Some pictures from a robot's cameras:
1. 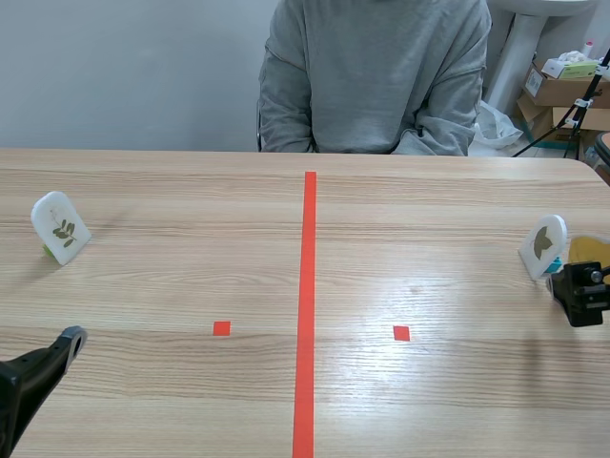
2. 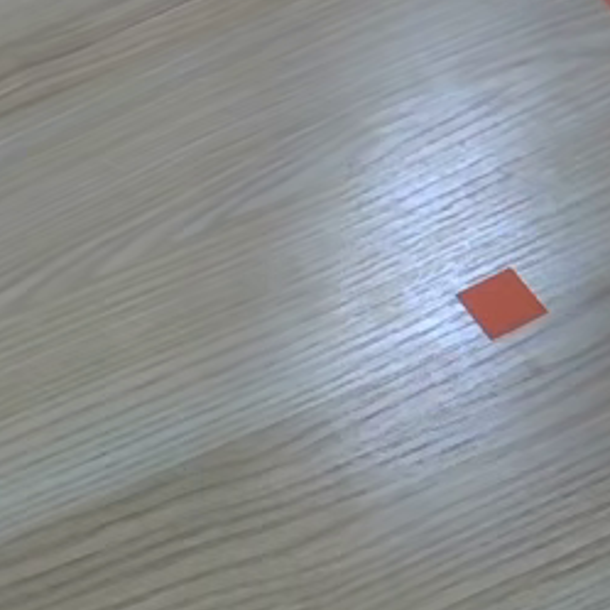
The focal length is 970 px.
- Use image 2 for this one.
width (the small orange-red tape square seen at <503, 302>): 2 cm.
